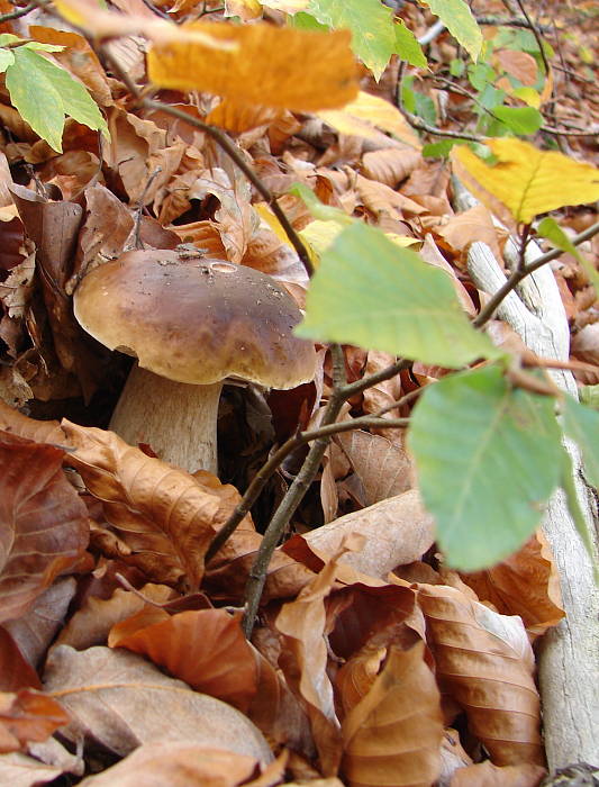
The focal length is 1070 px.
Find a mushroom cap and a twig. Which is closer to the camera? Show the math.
Mushroom cap: at (196, 319), depth ≈ 43.5 cm
Twig: at (303, 487), depth ≈ 37.0 cm
Compare the depths: 37.0 < 43.5
Answer: twig
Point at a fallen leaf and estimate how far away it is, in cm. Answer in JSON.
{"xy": [141, 704], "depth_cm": 34.1}
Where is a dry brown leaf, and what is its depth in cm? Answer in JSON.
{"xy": [314, 659], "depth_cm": 34.8}
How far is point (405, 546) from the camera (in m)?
0.456
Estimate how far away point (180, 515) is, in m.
0.412
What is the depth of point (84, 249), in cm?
48.0
